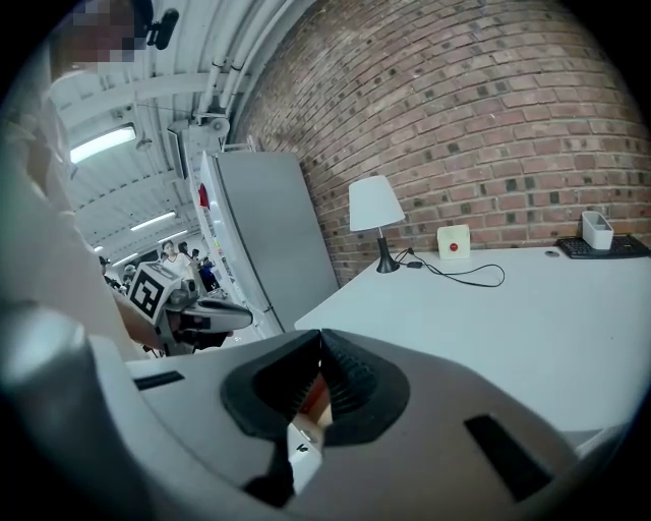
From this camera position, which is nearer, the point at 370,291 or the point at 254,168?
the point at 370,291

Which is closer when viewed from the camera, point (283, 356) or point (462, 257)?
point (283, 356)

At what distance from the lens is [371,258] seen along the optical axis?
892mm

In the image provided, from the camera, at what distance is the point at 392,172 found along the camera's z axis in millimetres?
616

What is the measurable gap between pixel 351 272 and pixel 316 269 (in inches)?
9.85

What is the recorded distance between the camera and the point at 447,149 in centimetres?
41.8

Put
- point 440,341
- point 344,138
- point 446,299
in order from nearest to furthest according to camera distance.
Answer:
point 440,341 → point 446,299 → point 344,138

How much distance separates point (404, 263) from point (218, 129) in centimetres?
140.8

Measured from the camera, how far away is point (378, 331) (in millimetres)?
327

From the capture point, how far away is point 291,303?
0.85 metres

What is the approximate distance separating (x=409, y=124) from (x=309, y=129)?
616 millimetres

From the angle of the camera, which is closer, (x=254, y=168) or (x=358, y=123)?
(x=358, y=123)

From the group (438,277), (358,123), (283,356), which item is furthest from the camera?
(358,123)

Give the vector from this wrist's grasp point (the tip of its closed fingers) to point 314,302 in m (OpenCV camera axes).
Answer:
(-0.051, 0.242, 0.855)

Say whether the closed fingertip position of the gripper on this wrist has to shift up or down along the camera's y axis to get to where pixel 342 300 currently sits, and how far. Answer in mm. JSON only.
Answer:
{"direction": "down", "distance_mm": 97}

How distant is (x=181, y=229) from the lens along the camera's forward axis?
3.71m

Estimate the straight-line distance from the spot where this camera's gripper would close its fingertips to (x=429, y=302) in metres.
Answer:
0.37

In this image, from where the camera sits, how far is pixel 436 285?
0.40m

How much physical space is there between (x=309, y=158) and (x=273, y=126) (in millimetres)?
554

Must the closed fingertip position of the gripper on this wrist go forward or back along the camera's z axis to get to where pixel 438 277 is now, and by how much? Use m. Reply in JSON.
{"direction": "forward", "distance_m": 0.319}

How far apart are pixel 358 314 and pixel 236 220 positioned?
26.18 inches

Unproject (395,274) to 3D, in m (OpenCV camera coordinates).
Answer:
(0.273, 0.067, 0.555)

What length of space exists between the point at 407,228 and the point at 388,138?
16.59 inches

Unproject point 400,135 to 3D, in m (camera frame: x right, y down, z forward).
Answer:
(0.325, -0.515, 0.515)

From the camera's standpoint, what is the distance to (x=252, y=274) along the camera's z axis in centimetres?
71.6

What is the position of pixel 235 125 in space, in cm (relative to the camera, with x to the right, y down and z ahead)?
(-114.4, -170.0, 146.6)

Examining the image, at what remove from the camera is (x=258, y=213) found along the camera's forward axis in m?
0.74
